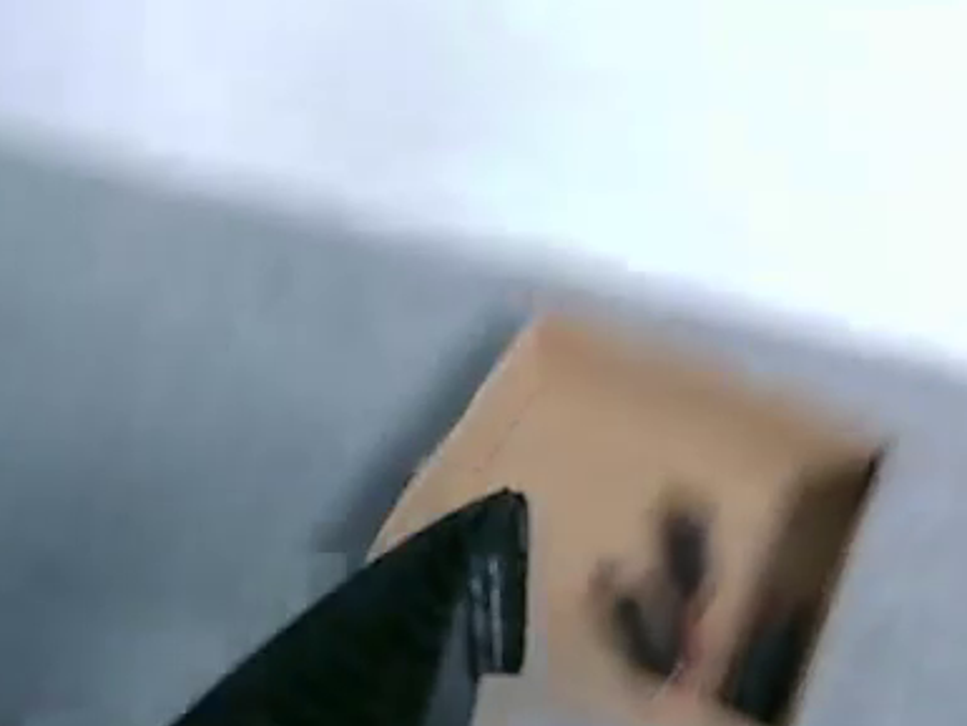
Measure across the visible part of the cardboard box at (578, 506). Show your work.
Actual size ≈ 16.1 cm
Endpoints: (443, 442), (822, 622)
Apparent size = √((822 - 443)² + (622 - 442)²) = 420 px
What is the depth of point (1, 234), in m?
0.54
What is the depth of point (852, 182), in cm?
50.5
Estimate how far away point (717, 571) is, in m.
0.46
